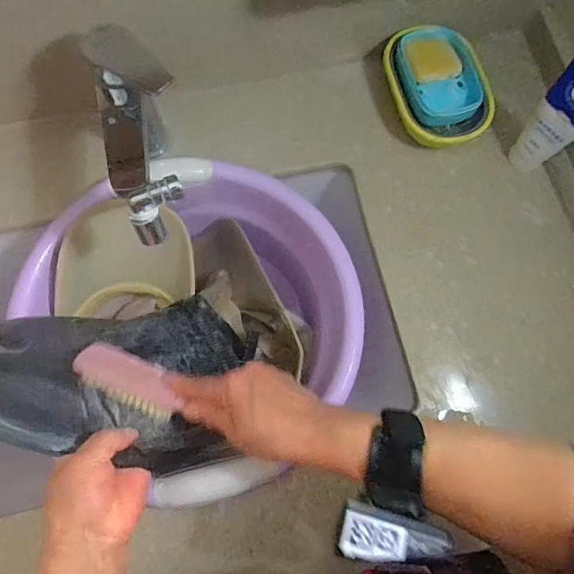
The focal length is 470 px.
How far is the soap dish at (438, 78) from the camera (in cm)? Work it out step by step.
Endpoints: (415, 25), (457, 144)
True size ≈ 14.7 cm
Size in pixels = √((457 - 415)² + (144 - 25)²) = 126 px
Distance from the camera = focal length · true size / size in pixels = 470 · 14.7 / 126 = 54.8 cm
